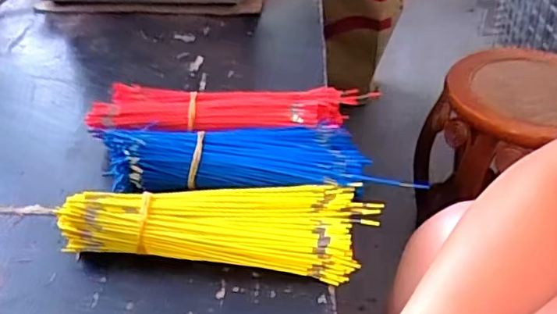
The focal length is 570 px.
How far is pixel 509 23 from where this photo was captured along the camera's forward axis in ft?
5.15

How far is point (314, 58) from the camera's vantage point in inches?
29.21

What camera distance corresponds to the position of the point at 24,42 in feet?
2.65

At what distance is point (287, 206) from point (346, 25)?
1000 mm

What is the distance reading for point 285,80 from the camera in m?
0.72

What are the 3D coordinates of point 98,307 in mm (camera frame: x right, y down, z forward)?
(-141, 117, 448)

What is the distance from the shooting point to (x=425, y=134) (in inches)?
44.04

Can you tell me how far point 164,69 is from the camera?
29.02 inches

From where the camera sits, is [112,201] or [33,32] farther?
[33,32]

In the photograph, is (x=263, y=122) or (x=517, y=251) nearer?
(x=517, y=251)

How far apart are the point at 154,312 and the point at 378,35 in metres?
1.16

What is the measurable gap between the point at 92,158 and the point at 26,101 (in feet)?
0.57

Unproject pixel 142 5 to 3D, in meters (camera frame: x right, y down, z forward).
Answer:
(-0.205, -0.228, 0.863)

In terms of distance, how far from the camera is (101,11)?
34.17 inches

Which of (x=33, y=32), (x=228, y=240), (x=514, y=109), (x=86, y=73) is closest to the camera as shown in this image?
(x=228, y=240)

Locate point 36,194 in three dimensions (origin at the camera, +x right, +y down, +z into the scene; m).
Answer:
(-0.230, 0.035, 0.542)

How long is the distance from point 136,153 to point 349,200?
198 millimetres

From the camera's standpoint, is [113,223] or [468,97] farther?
[468,97]

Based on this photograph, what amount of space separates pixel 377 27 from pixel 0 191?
107.9cm

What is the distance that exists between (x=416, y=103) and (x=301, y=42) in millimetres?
1031

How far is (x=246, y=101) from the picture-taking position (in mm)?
603

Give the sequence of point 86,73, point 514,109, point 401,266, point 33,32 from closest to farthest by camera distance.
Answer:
point 401,266 < point 86,73 < point 33,32 < point 514,109

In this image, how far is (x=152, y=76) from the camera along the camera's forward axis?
72.9 cm
